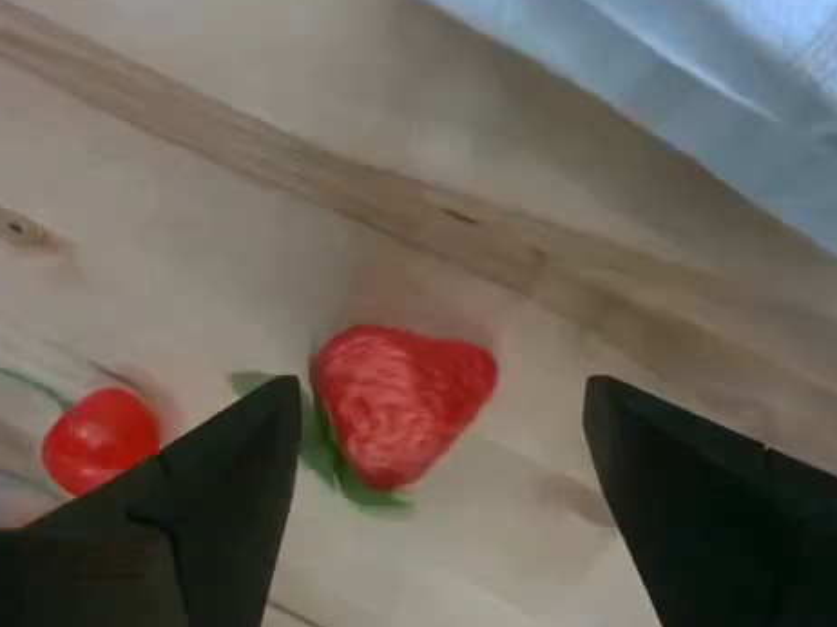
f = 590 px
Does the strawberry appear on the left or right relative to the tool tip?
Left
What depth would a depth sensor at the camera report for the strawberry?
11 cm
